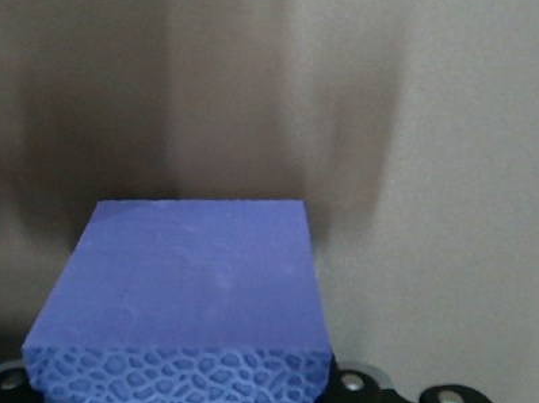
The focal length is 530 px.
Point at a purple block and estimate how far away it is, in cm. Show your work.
Location: (176, 349)
Opposite edges: (27, 337), (326, 335)
Apparent size = sqrt((326 - 27)^2 + (337 - 335)^2) = 299 px
True size: about 5.8 cm
Distance from the camera = focal length * true size / apparent size = 530 * 5.8 / 299 = 10.3 cm
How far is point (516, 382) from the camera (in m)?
0.180
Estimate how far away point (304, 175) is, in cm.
15.2
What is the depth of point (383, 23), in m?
0.135
